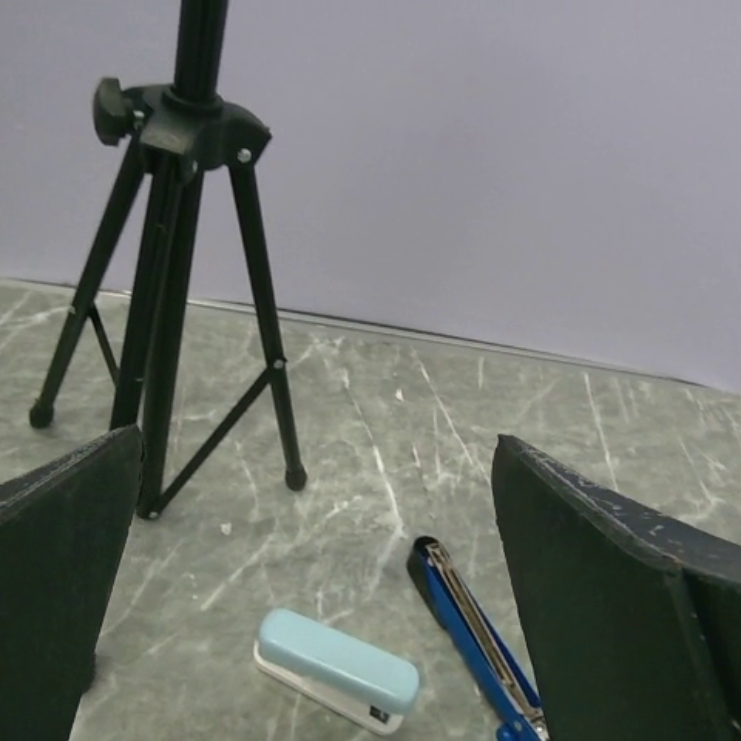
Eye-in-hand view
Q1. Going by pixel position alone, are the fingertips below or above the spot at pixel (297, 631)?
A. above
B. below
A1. A. above

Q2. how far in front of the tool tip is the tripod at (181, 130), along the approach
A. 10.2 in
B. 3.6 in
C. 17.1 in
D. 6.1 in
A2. D. 6.1 in

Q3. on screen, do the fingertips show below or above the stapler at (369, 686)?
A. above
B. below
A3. A. above

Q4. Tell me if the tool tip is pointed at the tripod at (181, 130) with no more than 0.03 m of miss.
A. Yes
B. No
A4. B. No

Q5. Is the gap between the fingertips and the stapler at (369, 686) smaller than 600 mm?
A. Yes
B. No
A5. A. Yes

